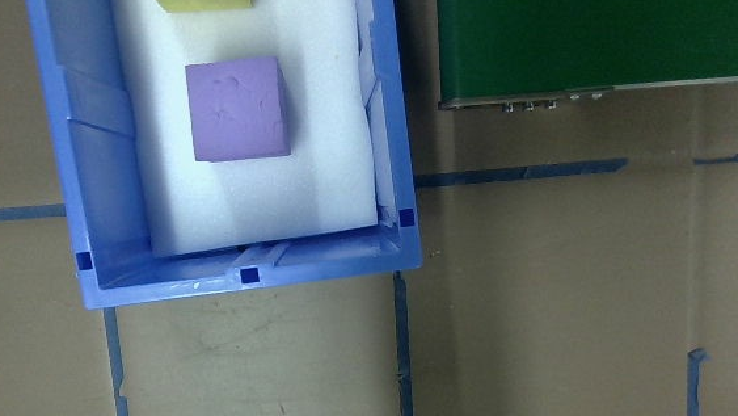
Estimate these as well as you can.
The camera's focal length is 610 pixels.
Q: Does the purple block @ (237, 109) fit in 8.5 cm of space side to side? (Y/N)
A: Y
